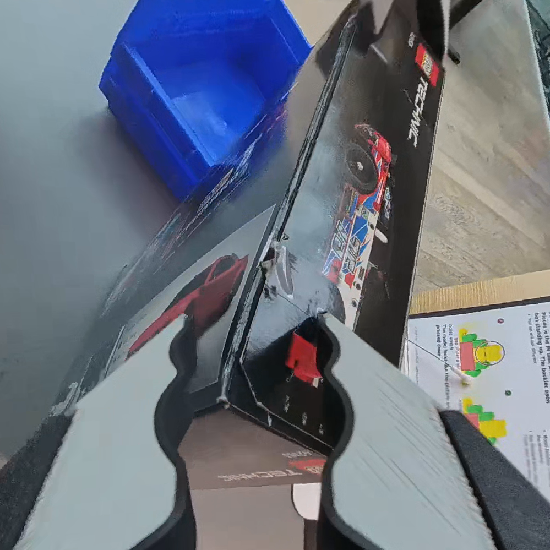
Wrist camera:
What depth does the camera see the open blue bin seen at (205,87) at (centimeters)?
Answer: ~71.3 cm
Estimate the distance from the camera to the box seen at (354,207). (Unit: centimeters)
Answer: ~19.5 cm
Give me the range from the camera to the spot at (242,4). (Unit: centimeters)
Answer: ~68.1 cm
Is the camera closer to the spot at (70,464) than to the spot at (210,234)? Reply YES or NO.
Answer: YES
Please report the distance between the lens and the spot at (371,118). (Unit: centimeters)
Answer: ~22.9 cm
